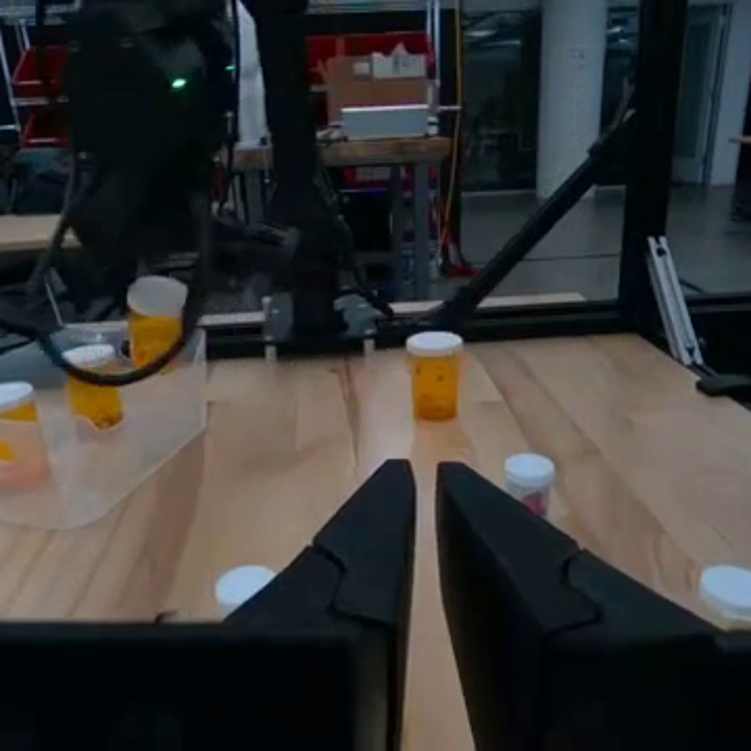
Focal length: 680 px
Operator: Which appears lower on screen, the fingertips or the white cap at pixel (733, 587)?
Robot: the white cap at pixel (733, 587)
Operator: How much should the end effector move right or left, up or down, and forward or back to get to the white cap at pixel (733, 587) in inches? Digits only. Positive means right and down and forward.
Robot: (5.4, 4.6, 5.2)
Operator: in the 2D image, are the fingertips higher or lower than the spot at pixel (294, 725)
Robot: higher
